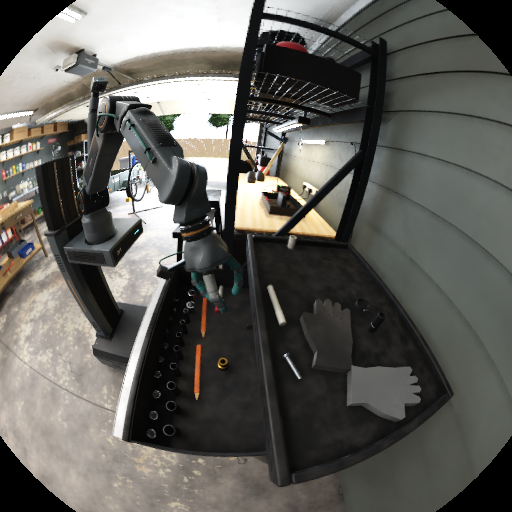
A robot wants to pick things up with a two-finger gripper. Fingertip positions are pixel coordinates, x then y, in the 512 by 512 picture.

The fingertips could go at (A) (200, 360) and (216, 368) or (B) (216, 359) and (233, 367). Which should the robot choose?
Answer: B

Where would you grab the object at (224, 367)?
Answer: [[214, 366], [232, 366]]

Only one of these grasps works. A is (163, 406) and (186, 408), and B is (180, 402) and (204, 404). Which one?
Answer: A

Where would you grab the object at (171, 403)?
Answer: [[169, 414], [180, 401]]

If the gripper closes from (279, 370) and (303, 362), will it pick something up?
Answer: Yes

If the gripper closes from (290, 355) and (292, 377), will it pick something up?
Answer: No

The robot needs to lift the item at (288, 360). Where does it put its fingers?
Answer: [[280, 371], [301, 360]]

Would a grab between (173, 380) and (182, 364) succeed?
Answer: Yes

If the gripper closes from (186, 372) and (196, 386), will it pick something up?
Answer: No

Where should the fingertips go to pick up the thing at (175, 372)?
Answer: [[169, 376], [184, 368]]

